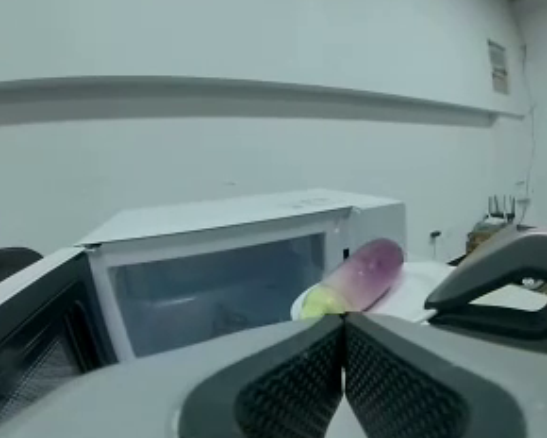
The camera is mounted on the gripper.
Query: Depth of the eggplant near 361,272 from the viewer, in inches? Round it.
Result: 8 in.
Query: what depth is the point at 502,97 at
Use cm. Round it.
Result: 207 cm.
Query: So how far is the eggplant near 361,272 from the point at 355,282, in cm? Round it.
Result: 1 cm.
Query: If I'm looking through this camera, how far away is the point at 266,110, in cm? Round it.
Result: 147 cm.
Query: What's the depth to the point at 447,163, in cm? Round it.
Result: 205 cm.
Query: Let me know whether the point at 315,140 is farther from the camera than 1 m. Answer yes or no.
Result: Yes.
